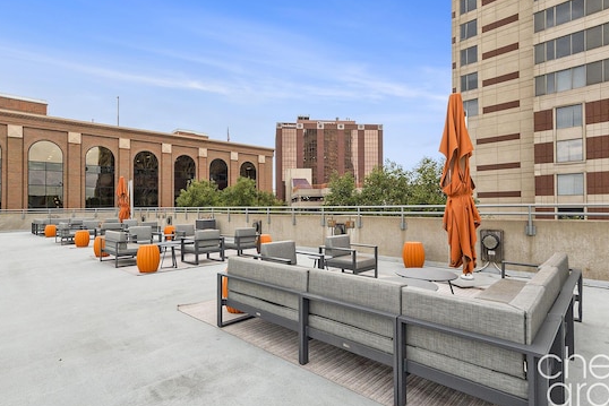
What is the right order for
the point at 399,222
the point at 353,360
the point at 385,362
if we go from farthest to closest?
the point at 399,222 → the point at 353,360 → the point at 385,362

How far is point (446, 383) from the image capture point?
267 cm

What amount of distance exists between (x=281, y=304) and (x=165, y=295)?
356 centimetres

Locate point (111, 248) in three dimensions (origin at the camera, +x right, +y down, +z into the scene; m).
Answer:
(-5.76, 1.34, 9.93)

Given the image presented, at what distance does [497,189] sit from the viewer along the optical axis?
1201 inches

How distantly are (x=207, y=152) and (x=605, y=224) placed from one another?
49.7 m

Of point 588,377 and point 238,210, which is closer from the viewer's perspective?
point 588,377

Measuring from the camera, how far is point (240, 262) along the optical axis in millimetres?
4617

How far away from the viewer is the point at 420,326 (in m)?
2.75

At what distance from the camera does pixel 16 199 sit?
34.2 meters

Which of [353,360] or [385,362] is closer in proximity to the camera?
[385,362]

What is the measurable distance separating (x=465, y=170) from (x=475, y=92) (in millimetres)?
30683

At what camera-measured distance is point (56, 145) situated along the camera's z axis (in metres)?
36.9

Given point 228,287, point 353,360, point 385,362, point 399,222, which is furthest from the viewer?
point 399,222

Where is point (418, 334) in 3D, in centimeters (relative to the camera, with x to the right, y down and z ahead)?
(95, 109, 285)

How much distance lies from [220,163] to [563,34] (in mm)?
43891

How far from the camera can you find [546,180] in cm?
2738

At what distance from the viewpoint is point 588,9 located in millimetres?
25206

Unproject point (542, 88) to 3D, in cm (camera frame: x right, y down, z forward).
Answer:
(1950, -939, 2741)

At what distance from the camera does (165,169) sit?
152 feet

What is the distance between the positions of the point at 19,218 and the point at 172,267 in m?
25.2

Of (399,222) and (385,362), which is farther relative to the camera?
(399,222)

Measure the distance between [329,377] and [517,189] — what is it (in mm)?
32030
